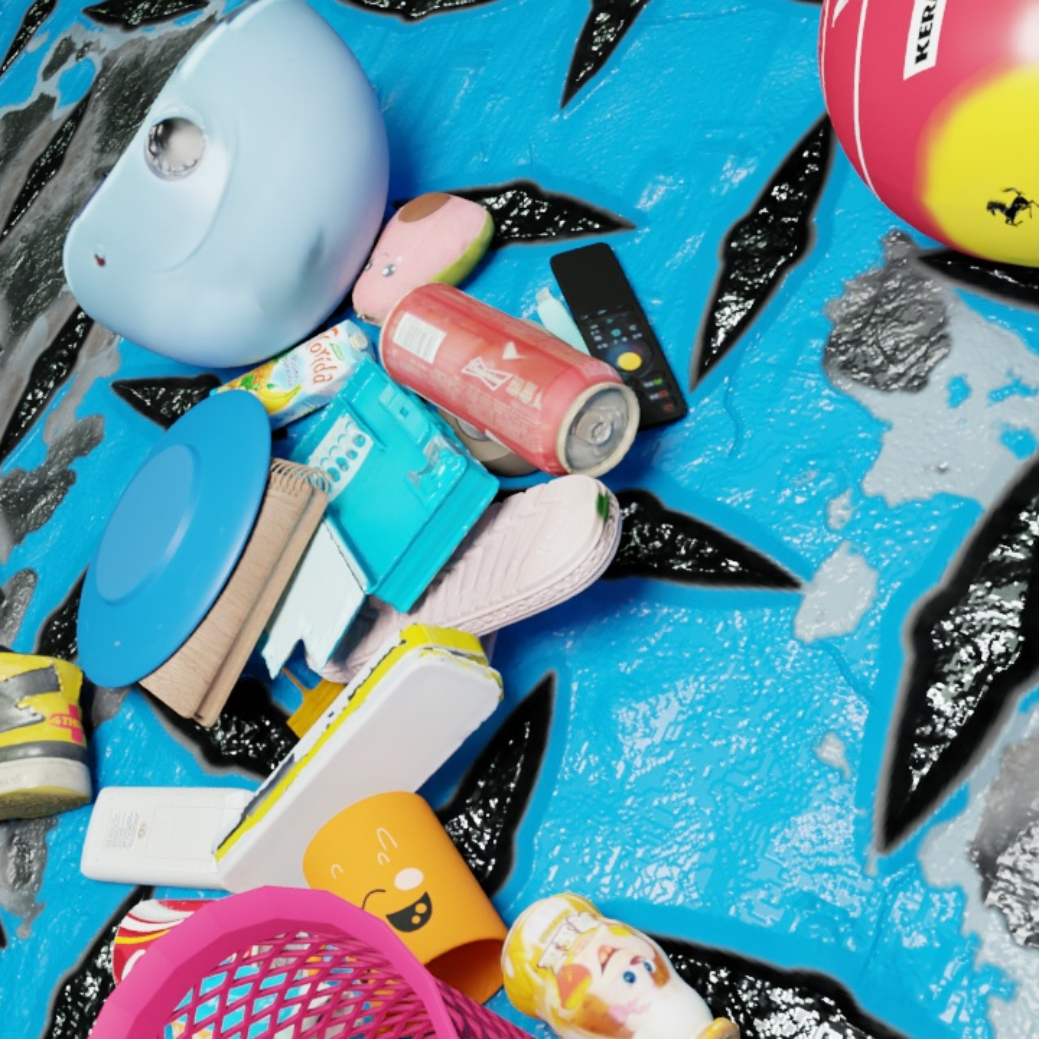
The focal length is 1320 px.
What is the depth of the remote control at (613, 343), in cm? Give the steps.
Edges: (574, 249), (663, 425)
Real size parallel to the image plane ≈ 12.1 cm
Size in pixels = √((663 - 574)² + (425 - 249)²) = 197 px
Distance from the camera = focal length × real size / size in pixels = 1320 × 12.1 / 197 = 81.1 cm
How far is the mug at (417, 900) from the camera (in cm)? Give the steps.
Edges: (307, 847), (502, 987)
Real size parallel to the image plane ≈ 12.5 cm
Size in pixels = √((502 - 307)² + (987 - 847)²) = 240 px
Distance from the camera = focal length × real size / size in pixels = 1320 × 12.5 / 240 = 68.8 cm
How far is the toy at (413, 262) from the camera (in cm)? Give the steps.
Edges: (464, 198), (373, 324)
Real size parallel to the image plane ≈ 10.8 cm
Size in pixels = √((464 - 373)² + (324 - 198)²) = 155 px
Distance from the camera = focal length × real size / size in pixels = 1320 × 10.8 / 155 = 92.0 cm
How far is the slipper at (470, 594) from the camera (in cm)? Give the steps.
Edges: (316, 668), (621, 515)
Real size parallel to the image plane ≈ 19.4 cm
Size in pixels = √((621 - 316)² + (668 - 515)²) = 341 px
Distance from the camera = focal length × real size / size in pixels = 1320 × 19.4 / 341 = 75.1 cm
